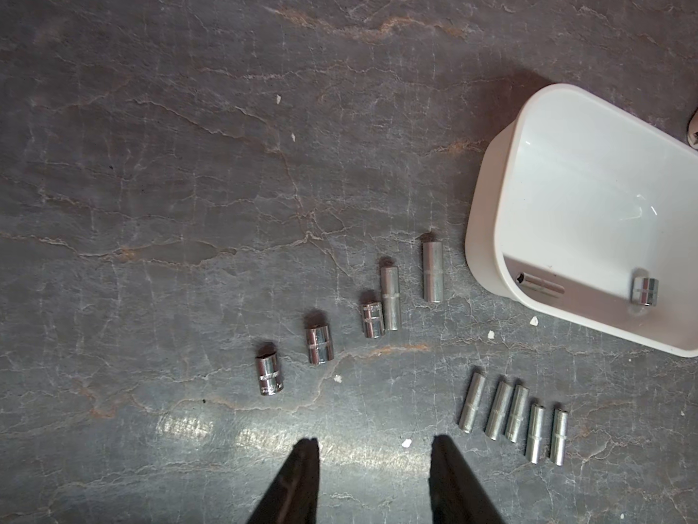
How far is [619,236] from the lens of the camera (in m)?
0.318

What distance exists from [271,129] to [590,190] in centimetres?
30.9

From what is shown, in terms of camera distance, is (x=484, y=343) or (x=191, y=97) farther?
(x=484, y=343)

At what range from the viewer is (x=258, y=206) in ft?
0.841

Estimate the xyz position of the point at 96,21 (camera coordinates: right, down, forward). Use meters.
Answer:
(-0.173, -0.155, 0.241)

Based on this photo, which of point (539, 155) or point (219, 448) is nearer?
point (219, 448)

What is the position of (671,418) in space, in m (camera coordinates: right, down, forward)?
(0.354, 0.160, 0.328)

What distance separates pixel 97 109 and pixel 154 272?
0.111 m

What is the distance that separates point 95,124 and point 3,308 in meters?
0.125

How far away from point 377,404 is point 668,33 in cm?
49.4

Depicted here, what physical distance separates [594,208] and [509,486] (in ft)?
0.869

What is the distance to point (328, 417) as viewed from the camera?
10.22 inches

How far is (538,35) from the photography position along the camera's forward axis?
31.1 centimetres

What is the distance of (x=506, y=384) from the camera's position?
0.282 m

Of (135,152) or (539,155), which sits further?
(539,155)

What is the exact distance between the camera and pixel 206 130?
251mm

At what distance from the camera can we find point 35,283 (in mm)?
228

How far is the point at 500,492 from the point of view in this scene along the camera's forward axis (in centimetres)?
28.5

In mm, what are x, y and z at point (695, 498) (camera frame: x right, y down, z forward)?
(387, 247, 330)

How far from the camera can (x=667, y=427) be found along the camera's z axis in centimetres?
32.7

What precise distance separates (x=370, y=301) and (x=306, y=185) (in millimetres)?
102
